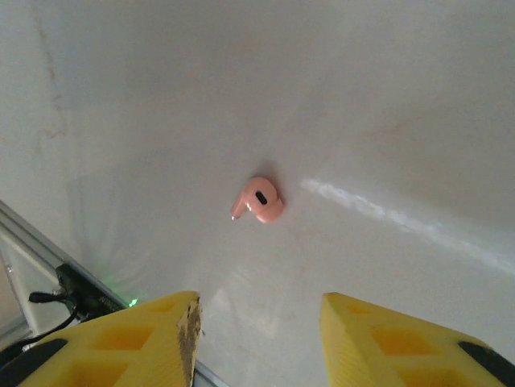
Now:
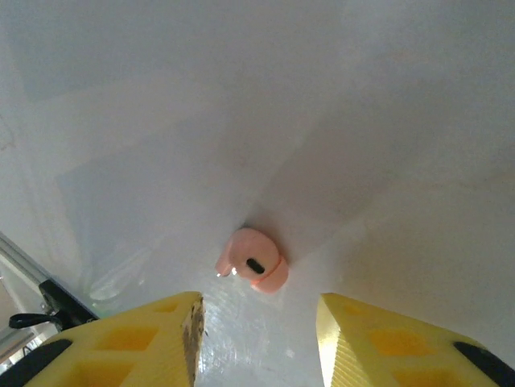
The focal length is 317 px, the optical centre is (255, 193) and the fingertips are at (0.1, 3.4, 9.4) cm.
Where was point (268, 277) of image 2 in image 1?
[270, 208]
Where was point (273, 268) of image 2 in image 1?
[273, 202]
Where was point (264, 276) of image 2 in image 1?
[267, 206]
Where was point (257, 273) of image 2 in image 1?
[262, 204]
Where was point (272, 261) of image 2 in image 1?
[272, 197]
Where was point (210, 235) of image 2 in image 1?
[225, 191]
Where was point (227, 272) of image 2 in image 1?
[239, 211]
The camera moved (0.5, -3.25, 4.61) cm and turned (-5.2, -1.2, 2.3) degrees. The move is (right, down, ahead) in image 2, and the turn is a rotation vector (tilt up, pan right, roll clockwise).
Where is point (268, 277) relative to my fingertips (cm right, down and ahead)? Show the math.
Same point in image 1: (270, 208)
Lens distortion: small
Without the rotation = (270, 208) rotated by (5.2, 1.2, -2.3) degrees = (277, 178)
Shift in y = 178 - 277 = -99 px
Pixels from centre = 178 - 193 = -15 px
Depth = (focal length * move down - pixels from centre * move ahead) / shift = (317 * (-3.25) - (-15) * 4.61) / (-99) = (-1030.25 - (-69.15)) / (-99) = -961.1 / (-99) = 9.7 cm
Right of the camera = (x - centre x) * depth / focal length = (268 - 255) * 9.7 / 317 = 0.4 cm
Down from the camera = (y - centre y) * depth / focal length = (277 - 193) * 9.7 / 317 = 2.6 cm
Offset = (right, down, depth) - fingertips = (0.4, 2.6, 9.7) - (0.1, 3.4, 9.4) = (0.3, -0.8, 0.3) cm
Between the fingers? maybe
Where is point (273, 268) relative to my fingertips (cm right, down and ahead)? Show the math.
Same point in image 1: (273, 202)
Lens distortion: small
Without the rotation = (273, 202) rotated by (5.2, 1.2, -2.3) degrees = (279, 172)
Shift in y = 172 - 268 = -96 px
Pixels from centre = 172 - 193 = -21 px
Depth = (focal length * move down - pixels from centre * move ahead) / shift = (317 * (-3.25) - (-21) * 4.61) / (-96) = (-1030.25 - (-96.81)) / (-96) = -933.44 / (-96) = 9.7 cm
Right of the camera = (x - centre x) * depth / focal length = (273 - 255) * 9.7 / 317 = 0.6 cm
Down from the camera = (y - centre y) * depth / focal length = (268 - 193) * 9.7 / 317 = 2.3 cm
Offset = (right, down, depth) - fingertips = (0.6, 2.3, 9.7) - (0.1, 3.4, 9.4) = (0.5, -1.1, 0.3) cm
Between the fingers? maybe
